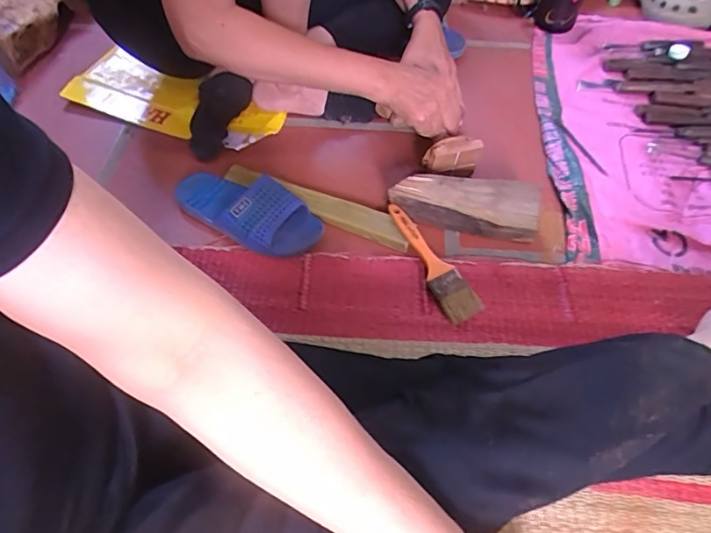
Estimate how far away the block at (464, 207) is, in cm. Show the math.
Edges: (387, 198), (539, 213)
Real size parallel to the image plane ≈ 20.6 cm
Apparent size = √((539 − 387)² + (213 − 198)²) = 153 px
Focal length ≈ 490 px
Distance from the camera = focal length × real size ÷ apparent size = 490 × 20.6 ÷ 153 = 66.0 cm
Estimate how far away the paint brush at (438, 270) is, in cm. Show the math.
Edges: (392, 203), (469, 317)
Real size parallel to the image plane ≈ 17.8 cm
Apparent size = √((469 − 392)² + (317 − 203)²) = 138 px
Distance from the camera = focal length × real size ÷ apparent size = 490 × 17.8 ÷ 138 = 63.2 cm
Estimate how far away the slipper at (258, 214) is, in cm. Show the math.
Edges: (188, 175), (311, 246)
Real size parallel to the image plane ≈ 19.5 cm
Apparent size = √((311 − 188)² + (246 − 175)²) = 142 px
Distance from the camera = focal length × real size ÷ apparent size = 490 × 19.5 ÷ 142 = 67.3 cm
